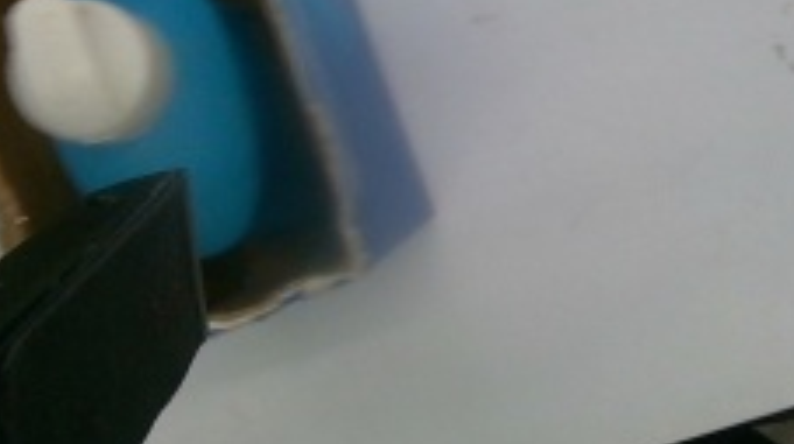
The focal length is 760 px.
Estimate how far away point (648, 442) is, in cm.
36.4
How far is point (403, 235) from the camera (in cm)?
36.3
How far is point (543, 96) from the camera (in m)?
0.360
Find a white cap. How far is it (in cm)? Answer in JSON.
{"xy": [85, 61], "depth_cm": 16.7}
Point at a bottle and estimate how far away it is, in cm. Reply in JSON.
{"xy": [134, 78], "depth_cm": 17.4}
